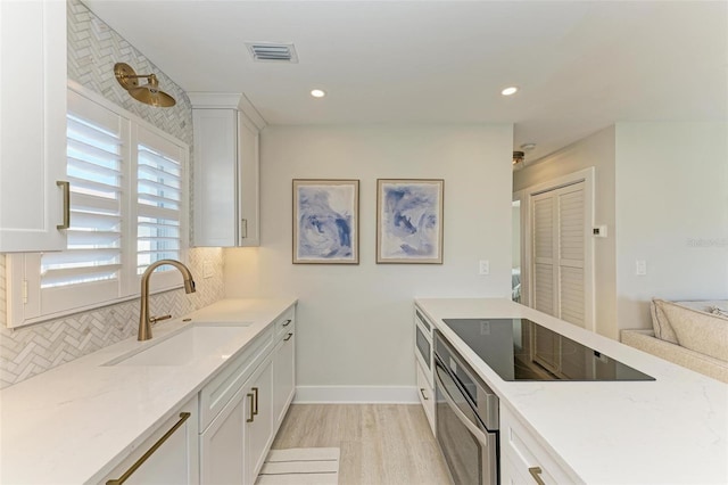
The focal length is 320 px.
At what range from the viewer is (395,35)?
1.55 m

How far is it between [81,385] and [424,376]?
1969mm

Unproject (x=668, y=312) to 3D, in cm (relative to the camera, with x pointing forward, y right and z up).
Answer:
(232, 224, -51)

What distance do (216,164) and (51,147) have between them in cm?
148

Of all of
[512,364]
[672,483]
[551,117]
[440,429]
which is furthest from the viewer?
[551,117]

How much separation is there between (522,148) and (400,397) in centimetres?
281

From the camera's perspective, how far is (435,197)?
2.74 metres

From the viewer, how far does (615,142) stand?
8.94 feet

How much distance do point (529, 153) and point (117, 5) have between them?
3664mm

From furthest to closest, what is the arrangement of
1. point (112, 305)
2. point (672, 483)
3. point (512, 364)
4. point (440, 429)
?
point (440, 429) → point (112, 305) → point (512, 364) → point (672, 483)

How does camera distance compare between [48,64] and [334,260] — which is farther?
[334,260]

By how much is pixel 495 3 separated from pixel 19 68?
5.40 feet

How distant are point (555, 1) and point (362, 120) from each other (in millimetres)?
1536

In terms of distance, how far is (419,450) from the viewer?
2121 mm

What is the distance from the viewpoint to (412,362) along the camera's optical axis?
2760 mm

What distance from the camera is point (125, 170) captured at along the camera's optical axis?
63.1 inches

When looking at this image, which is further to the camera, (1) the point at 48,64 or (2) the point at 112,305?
(2) the point at 112,305

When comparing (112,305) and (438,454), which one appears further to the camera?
(438,454)

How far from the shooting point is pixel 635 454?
2.35 feet

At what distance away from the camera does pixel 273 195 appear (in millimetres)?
2762

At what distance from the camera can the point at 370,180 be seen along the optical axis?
2758mm

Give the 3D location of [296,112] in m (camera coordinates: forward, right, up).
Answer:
(2.46, -0.53, 1.02)

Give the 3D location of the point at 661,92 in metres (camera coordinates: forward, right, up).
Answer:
(2.19, 2.06, 1.04)
